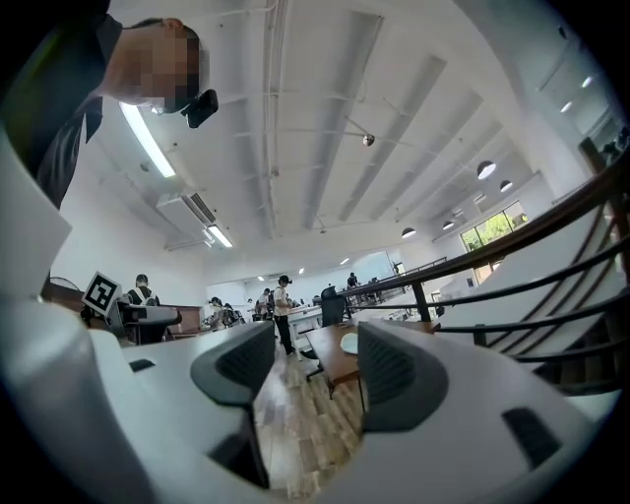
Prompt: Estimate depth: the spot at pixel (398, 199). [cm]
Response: Approx. 473.1 centimetres

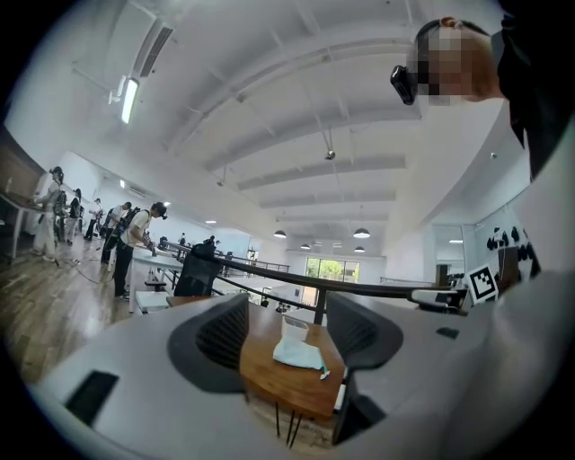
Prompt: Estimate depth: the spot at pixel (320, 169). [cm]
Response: Approx. 358.6 centimetres

